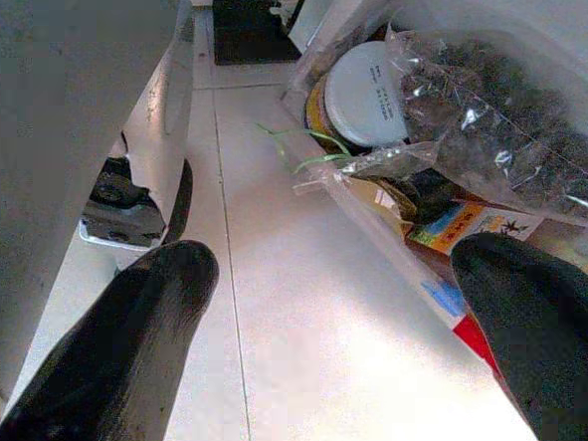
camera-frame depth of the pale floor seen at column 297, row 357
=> About 21.3 inches.
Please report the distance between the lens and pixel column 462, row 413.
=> Looks like 22.1 inches.
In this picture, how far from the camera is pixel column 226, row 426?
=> About 20.7 inches.
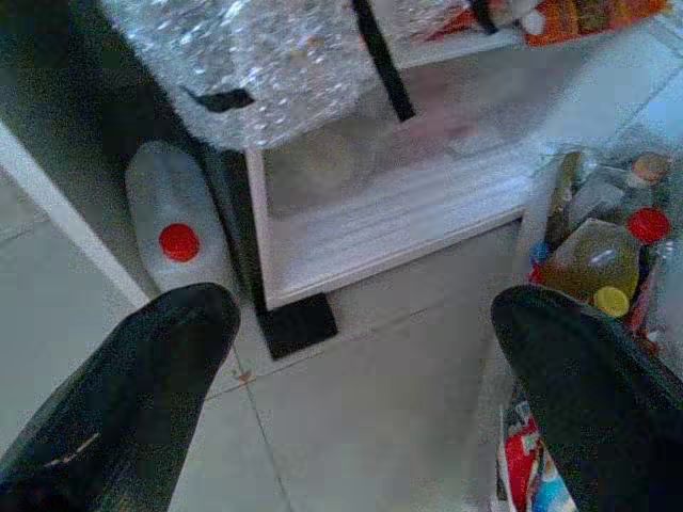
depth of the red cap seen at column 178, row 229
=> About 19.6 inches.
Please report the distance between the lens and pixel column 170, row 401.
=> Looks like 2.9 inches.
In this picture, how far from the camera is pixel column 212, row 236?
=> About 21.0 inches.
